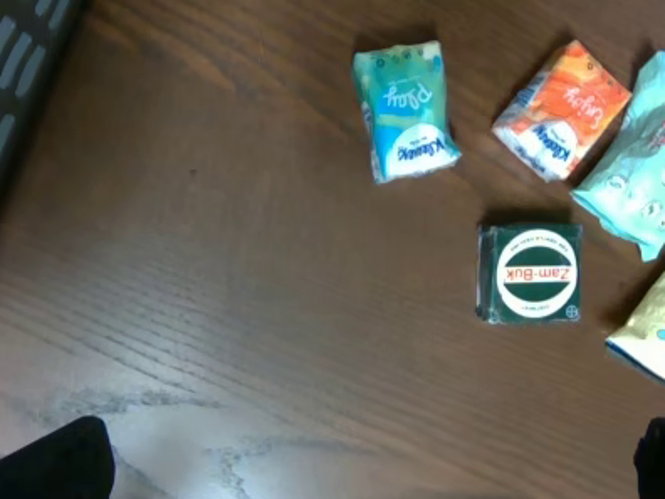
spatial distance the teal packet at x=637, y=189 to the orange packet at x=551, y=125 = 6.9 cm
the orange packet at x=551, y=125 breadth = 7.4 cm
